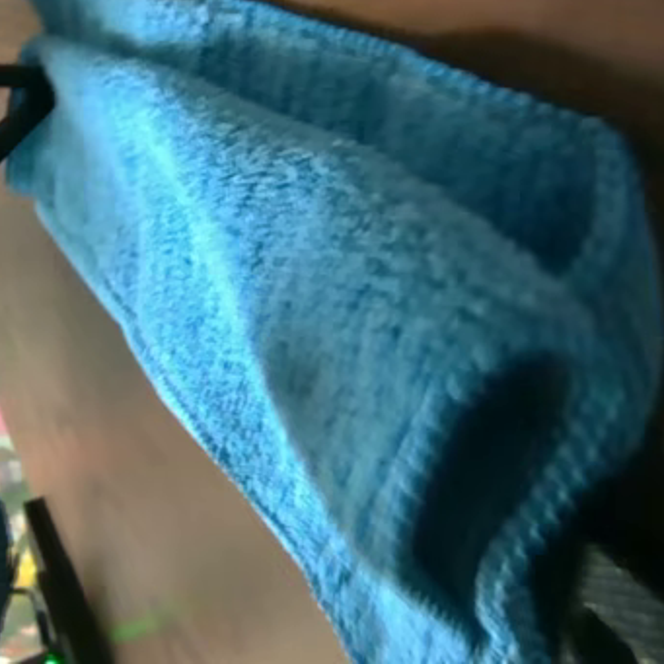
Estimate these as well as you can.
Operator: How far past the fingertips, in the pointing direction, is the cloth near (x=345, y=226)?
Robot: 1.4 cm
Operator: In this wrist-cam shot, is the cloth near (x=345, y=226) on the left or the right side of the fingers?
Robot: right
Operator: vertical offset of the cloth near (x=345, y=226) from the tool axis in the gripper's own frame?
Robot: 4.5 cm up
